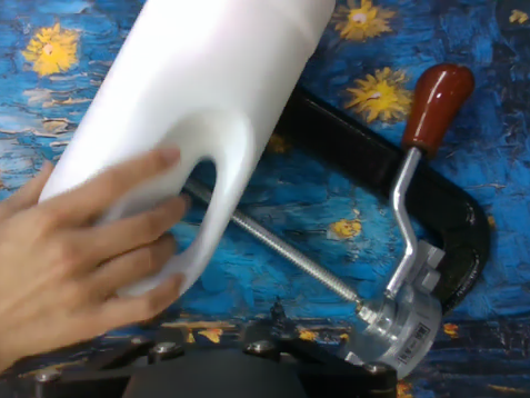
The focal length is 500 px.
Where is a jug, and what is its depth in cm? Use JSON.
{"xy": [209, 66], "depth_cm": 32.6}
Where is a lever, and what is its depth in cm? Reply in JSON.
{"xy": [446, 82], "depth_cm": 39.9}
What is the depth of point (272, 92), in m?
0.348
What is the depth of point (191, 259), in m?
0.342
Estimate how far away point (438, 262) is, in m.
0.408
